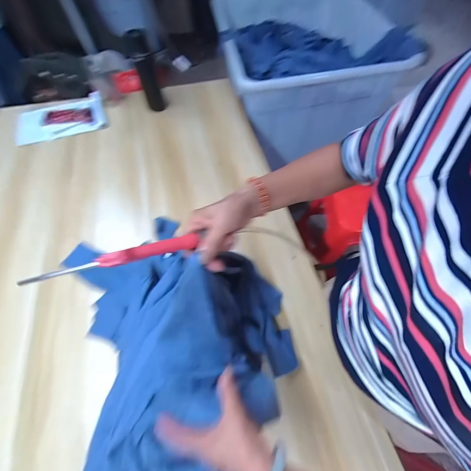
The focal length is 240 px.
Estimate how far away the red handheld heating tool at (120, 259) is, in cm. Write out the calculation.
Edges: (17, 283), (199, 240)
Real span across the view ≈ 23.3 cm
Apparent span = √((199 − 17)² + (283 − 240)²) = 187 px
Distance = focal length × real span / apparent span = 240 × 23.3 / 187 = 29.9 cm
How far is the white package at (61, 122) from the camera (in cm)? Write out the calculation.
Edges: (15, 135), (104, 109)
Real span across the view ≈ 33.7 cm
Apparent span = √((104 − 15)² + (135 − 109)²) = 93 px
Distance = focal length × real span / apparent span = 240 × 33.7 / 93 = 87.0 cm
